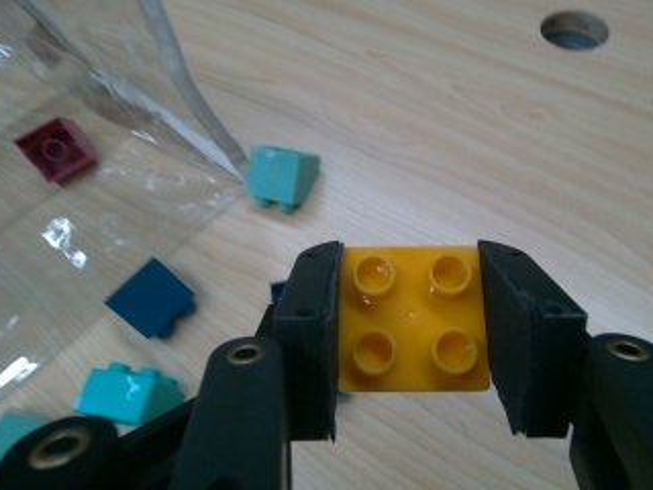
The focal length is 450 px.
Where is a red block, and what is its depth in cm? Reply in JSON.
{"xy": [58, 148], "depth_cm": 28.8}
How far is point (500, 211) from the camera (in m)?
0.26
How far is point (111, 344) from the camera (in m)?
0.23
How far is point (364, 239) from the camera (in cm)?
25.5
